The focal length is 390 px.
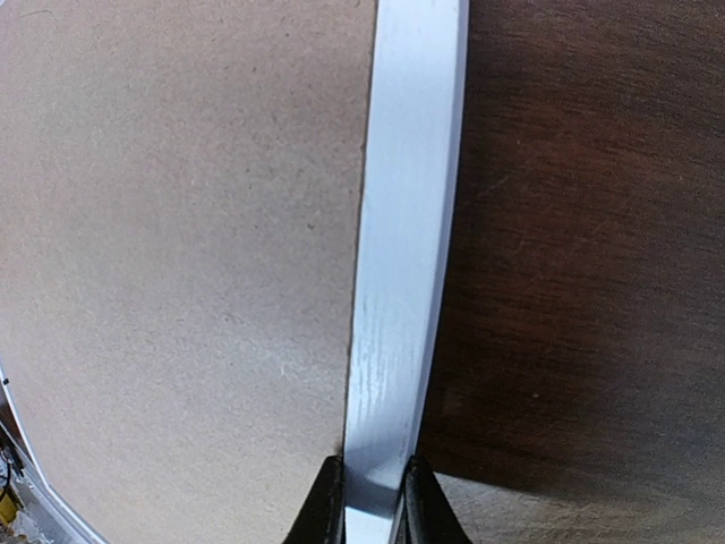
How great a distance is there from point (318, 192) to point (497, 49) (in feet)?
0.157

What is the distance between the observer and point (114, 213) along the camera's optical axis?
0.329ft

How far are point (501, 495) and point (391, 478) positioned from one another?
1.32 inches

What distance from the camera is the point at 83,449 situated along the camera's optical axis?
0.164 meters

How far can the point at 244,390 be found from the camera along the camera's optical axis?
97mm

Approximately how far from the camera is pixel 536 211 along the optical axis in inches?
2.81

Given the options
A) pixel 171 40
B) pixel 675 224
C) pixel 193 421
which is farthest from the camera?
pixel 193 421

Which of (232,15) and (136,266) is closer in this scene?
(232,15)

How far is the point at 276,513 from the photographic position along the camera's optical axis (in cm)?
11.3

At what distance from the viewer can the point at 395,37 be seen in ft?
0.205

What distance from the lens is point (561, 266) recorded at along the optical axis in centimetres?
7.2

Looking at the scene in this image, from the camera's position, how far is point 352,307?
7.9cm

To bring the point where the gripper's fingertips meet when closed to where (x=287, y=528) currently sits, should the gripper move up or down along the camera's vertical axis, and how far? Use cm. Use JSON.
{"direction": "down", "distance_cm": 3.8}

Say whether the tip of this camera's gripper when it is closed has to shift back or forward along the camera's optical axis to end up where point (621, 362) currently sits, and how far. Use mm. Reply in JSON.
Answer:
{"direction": "back", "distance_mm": 21}

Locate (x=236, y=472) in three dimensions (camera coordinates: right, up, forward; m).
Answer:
(-0.044, -0.067, 0.110)

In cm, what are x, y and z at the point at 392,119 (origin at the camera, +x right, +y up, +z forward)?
(0.4, 2.7, 6.6)

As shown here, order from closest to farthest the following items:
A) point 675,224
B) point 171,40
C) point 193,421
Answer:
point 675,224 < point 171,40 < point 193,421

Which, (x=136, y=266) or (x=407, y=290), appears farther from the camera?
(x=136, y=266)

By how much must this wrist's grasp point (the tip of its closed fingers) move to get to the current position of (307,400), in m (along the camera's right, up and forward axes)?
(-0.017, 0.022, 0.000)

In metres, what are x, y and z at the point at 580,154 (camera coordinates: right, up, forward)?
(0.042, 0.023, 0.065)

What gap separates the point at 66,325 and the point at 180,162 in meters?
0.108

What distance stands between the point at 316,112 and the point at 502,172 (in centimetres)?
4.0

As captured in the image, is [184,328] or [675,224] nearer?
[675,224]

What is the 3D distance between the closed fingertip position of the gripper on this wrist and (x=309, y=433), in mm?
21

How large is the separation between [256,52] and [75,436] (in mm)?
224

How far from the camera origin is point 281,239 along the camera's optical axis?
3.24 inches

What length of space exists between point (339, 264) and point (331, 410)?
0.038m
